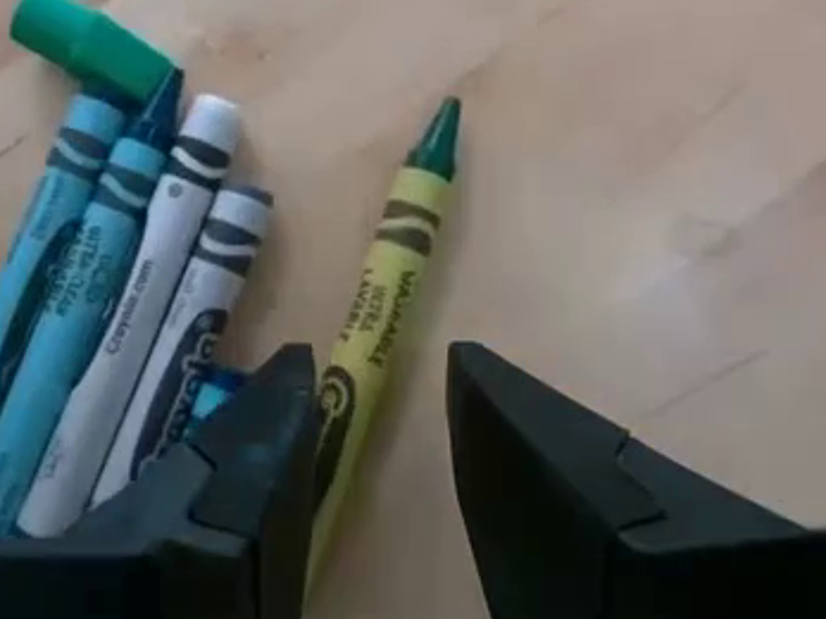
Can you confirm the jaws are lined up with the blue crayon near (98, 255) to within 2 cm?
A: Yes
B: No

B

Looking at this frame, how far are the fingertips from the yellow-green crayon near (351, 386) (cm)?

0.5 cm

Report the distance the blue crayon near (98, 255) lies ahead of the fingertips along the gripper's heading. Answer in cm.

0.7 cm

